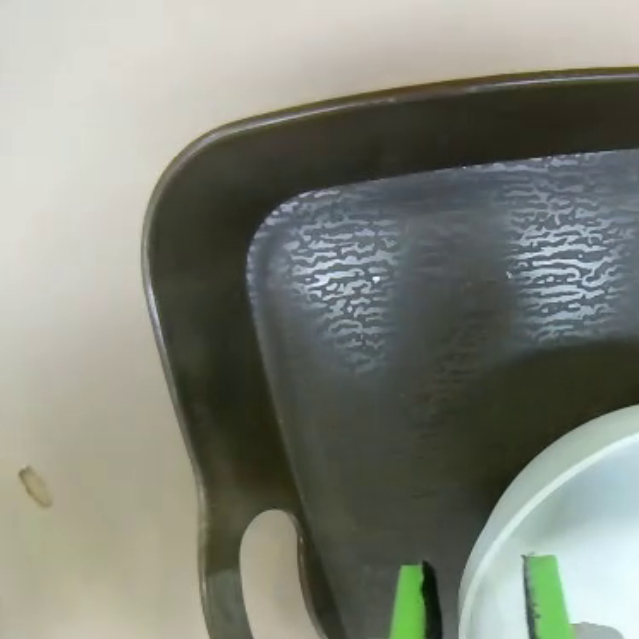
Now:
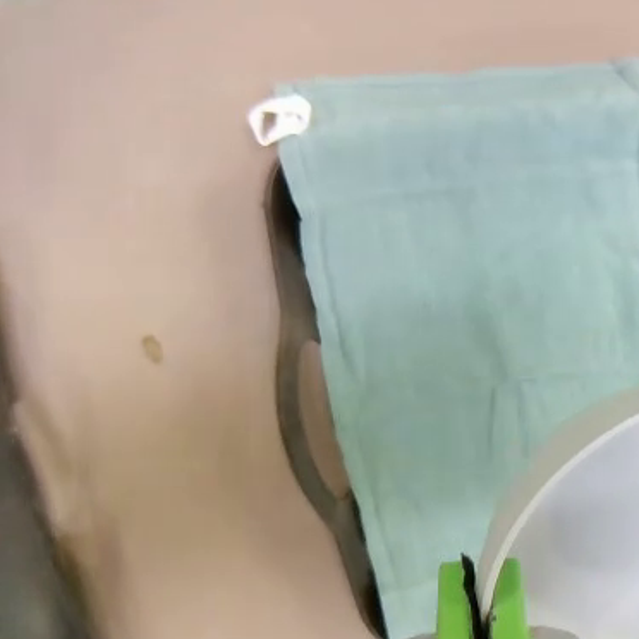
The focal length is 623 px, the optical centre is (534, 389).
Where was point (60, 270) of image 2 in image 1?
out of view
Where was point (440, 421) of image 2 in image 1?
hidden
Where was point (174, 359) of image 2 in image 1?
[66, 504]
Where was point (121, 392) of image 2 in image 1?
[8, 539]
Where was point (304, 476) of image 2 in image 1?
out of view
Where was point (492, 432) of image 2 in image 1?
hidden
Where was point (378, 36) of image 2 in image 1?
out of view
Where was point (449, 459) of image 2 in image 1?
out of view
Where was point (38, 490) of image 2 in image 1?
out of view
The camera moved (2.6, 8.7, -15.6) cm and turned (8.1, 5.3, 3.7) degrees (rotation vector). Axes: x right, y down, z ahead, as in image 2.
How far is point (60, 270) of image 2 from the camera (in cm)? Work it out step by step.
In image 1: out of view, so can't triangulate
Estimated depth ≈ 26.8 cm
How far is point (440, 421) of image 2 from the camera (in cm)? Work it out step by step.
In image 1: hidden, so can't triangulate
Estimated depth ≈ 33.7 cm
